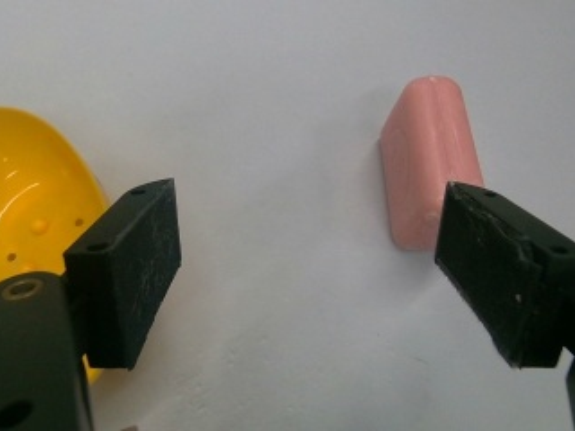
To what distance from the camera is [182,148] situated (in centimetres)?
22.7

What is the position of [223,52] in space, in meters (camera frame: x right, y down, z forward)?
(-0.042, -0.107, 0.257)

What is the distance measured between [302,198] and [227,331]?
82 millimetres

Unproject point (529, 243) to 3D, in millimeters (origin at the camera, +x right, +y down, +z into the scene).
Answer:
(47, 5, 76)

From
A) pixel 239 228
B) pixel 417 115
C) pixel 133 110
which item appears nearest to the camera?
pixel 417 115

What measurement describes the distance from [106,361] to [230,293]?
12.0 centimetres

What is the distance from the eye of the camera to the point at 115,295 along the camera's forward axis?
74 millimetres

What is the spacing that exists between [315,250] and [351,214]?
3.0 cm

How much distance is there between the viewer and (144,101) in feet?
0.779

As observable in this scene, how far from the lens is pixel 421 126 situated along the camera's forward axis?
18.2 cm

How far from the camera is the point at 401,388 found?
185mm

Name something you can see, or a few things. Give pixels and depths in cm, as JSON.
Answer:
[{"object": "pink block", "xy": [428, 157], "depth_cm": 17.6}]

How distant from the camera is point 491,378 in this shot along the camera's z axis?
0.190m

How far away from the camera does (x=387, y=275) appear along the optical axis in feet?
0.677

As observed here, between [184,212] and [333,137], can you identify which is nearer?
[184,212]

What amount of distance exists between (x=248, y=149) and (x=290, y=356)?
4.61 inches

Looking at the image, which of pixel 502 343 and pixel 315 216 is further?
pixel 315 216

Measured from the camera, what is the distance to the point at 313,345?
190mm
